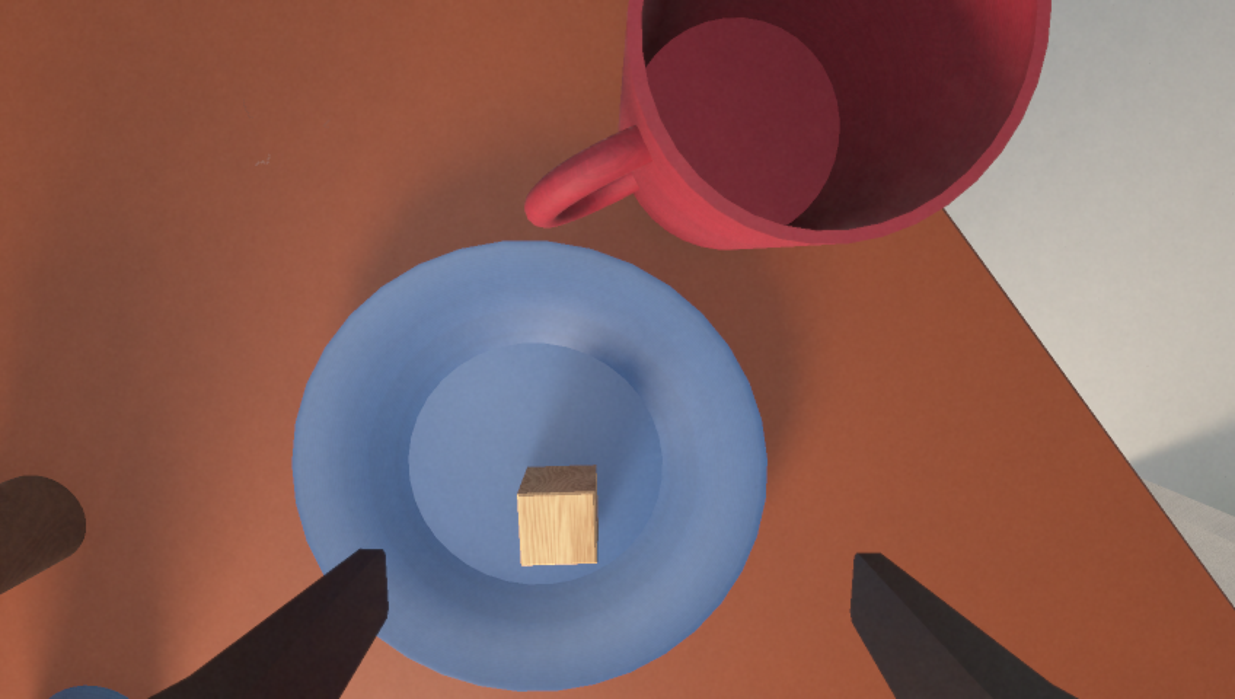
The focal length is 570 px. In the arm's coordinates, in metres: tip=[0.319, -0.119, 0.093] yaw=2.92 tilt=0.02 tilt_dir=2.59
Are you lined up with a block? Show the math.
Block: pixel (558, 516)
Going straight down, the gripper lands at: (613, 410)
Gap right in the image ≈ -0.021 m
Gap up in the image ≈ -0.033 m
Image right, in the arm's axes = (cos(yaw), sin(yaw)) = (cos(2.92), sin(2.92)) = (-0.976, 0.220)
Image up, in the arm's axes = (-sin(yaw), cos(yaw)) = (-0.220, -0.976)
Move = gap right × image right + gap up × image up = -0.021 × (-0.976, 0.220) + (-0.033) × (-0.220, -0.976) = (0.028, 0.028) m
New position = tip + move = (0.319, -0.119) + (0.028, 0.028) = (0.347, -0.091) m
Length of the move = √(0.028² + 0.028²) = 0.040 m
Lined up (within 0.02 m)? 0.040 ≥ 0.02, so no
